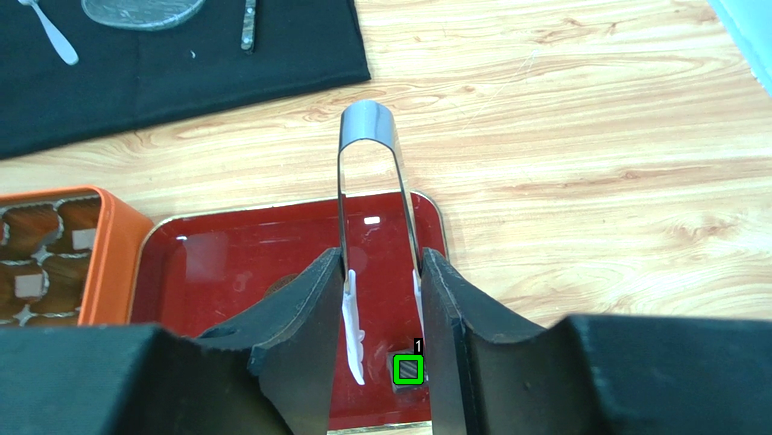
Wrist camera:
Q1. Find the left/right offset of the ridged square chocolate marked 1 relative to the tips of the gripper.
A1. 0.019m right

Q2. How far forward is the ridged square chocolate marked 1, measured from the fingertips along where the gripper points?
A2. 0.005m

